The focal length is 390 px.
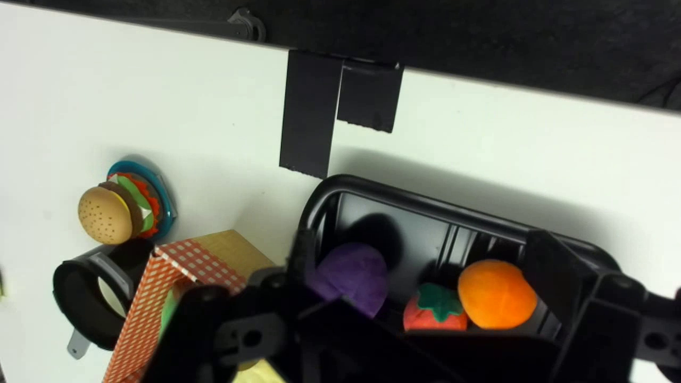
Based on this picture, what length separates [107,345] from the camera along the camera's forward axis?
451 millimetres

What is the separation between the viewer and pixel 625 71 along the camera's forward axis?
89.3 centimetres

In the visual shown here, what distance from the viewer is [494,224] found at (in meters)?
0.280

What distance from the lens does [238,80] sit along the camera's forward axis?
357mm

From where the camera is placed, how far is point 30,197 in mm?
545

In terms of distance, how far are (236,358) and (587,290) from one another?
0.108 metres

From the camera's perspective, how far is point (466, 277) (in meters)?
0.307

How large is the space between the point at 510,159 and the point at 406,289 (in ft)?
0.508

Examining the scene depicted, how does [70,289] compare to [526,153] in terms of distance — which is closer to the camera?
[526,153]

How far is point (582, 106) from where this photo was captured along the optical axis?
0.262 m

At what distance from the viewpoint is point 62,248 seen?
22.10 inches

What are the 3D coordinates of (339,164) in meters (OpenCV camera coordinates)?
(-0.003, -0.025, 0.348)

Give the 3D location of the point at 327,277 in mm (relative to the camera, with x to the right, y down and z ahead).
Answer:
(-11, 67, 303)

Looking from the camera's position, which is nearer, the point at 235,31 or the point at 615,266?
the point at 615,266

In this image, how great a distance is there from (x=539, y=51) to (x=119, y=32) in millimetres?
909

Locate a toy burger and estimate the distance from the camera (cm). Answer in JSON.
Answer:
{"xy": [108, 212], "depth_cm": 39.6}

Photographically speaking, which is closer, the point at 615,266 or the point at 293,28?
the point at 615,266

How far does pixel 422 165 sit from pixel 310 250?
199mm
